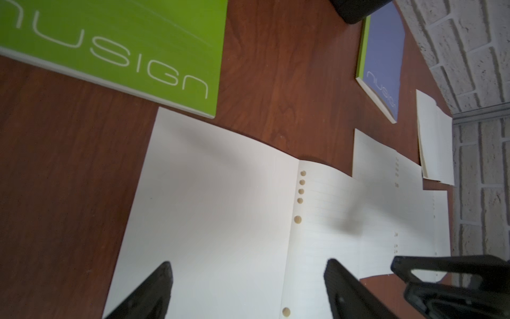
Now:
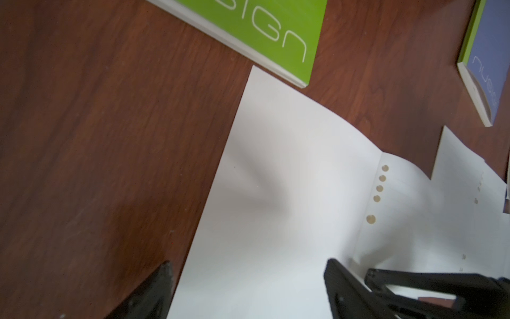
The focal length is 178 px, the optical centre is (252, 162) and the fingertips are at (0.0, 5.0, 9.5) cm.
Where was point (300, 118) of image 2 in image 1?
[213, 145]
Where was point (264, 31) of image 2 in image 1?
[161, 79]
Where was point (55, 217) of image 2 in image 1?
out of view
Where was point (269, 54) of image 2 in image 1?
[170, 97]
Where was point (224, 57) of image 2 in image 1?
[128, 103]
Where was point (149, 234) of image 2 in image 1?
[63, 279]
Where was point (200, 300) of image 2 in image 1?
out of view
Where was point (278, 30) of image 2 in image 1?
[176, 76]
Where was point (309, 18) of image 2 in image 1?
[206, 62]
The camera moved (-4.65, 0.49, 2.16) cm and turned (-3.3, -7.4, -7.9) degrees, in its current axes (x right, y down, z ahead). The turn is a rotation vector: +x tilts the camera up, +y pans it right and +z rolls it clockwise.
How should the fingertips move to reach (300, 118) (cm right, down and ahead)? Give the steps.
Same point in image 1: (213, 145)
Lens distortion: small
Without the rotation = (213, 145) rotated by (3.3, 7.4, 7.9) degrees = (240, 131)
Shift in x = 240 − 300 = -60 px
Pixels from centre = 240 − 252 = -12 px
Depth = (focal length × move right − pixels from centre × move ahead) ÷ shift = (178 × (-4.65) − (-12) × 2.16) ÷ (-60) = (-827.7 − (-25.92)) ÷ (-60) = -801.78 ÷ (-60) = 13.4 cm
Right of the camera ≈ 3.6 cm
Down from the camera ≈ -3.1 cm
Offset = (right, down, depth) − fingertips = (3.6, -3.1, 13.4) − (0.0, 5.0, 9.5) = (3.6, -8.1, 3.9) cm
Between the fingers? no
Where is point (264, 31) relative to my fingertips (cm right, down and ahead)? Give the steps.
Same point in image 1: (161, 79)
Lens distortion: small
Without the rotation = (161, 79) rotated by (3.3, 7.4, 7.9) degrees = (198, 61)
Shift in x = 198 − 264 = -66 px
Pixels from centre = 198 − 252 = -54 px
Depth = (focal length × move right − pixels from centre × move ahead) ÷ shift = (178 × (-4.65) − (-54) × 2.16) ÷ (-66) = (-827.7 − (-116.64)) ÷ (-66) = -711.06 ÷ (-66) = 10.8 cm
Right of the camera ≈ 0.8 cm
Down from the camera ≈ -7.4 cm
Offset = (right, down, depth) − fingertips = (0.8, -7.4, 10.8) − (0.0, 5.0, 9.5) = (0.8, -12.4, 1.3) cm
Between the fingers? no
